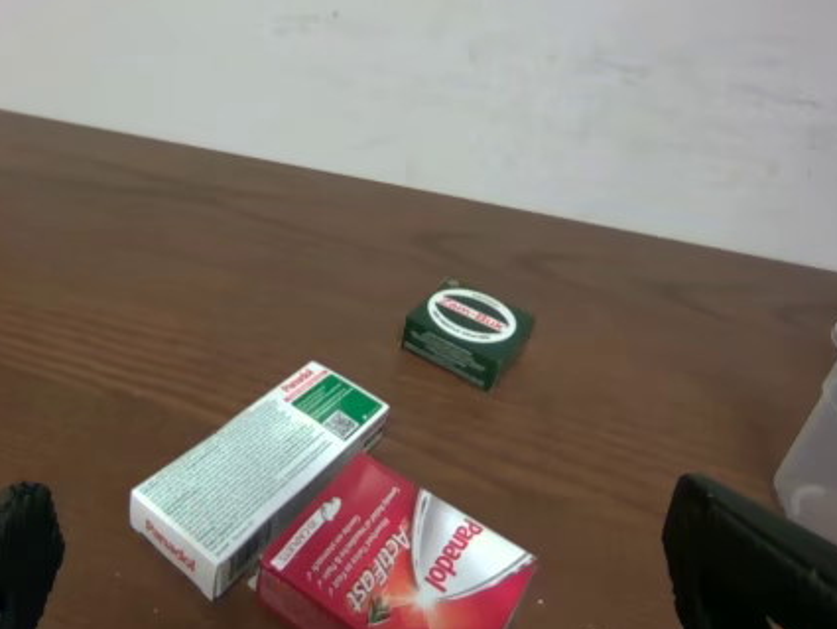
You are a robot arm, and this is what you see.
Q1. left or right for the dark green box at (467, 332)
A1. right

Q2. how far do I still have to push forward to be even with the dark green box at (467, 332)
No need to be exact.
A2. roughly 10 in

